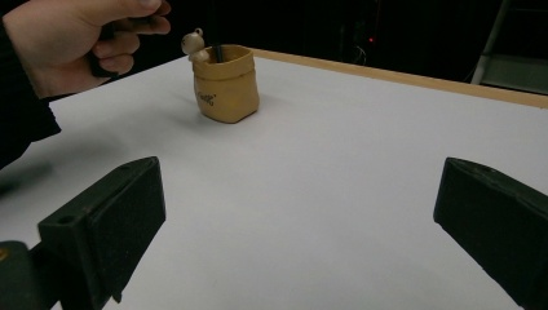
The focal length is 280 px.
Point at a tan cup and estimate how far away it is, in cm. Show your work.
Pixel: (225, 82)
Endpoints: (194, 88), (255, 80)
Size in the image = √((255 - 194)² + (88 - 80)²) = 62 px
True size ≈ 7.7 cm
Depth = focal length × true size / size in the image = 280 × 7.7 / 62 = 34.8 cm
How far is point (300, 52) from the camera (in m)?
1.506
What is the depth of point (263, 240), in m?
0.203
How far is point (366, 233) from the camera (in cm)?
20.0
